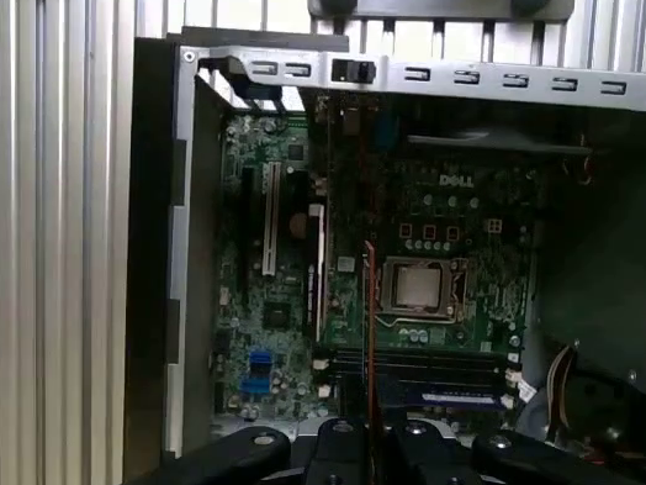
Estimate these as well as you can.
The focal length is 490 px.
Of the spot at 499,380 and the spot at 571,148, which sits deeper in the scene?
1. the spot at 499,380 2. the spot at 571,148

1. the spot at 499,380

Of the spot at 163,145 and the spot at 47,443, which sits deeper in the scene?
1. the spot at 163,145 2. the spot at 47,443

2. the spot at 47,443

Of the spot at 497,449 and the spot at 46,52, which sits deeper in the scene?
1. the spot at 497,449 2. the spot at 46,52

2. the spot at 46,52

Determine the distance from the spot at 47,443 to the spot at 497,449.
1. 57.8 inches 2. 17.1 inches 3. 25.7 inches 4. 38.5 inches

2. 17.1 inches

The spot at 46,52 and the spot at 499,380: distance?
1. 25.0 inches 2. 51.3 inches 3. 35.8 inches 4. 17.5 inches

4. 17.5 inches

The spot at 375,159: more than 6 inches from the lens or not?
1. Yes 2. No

1. Yes

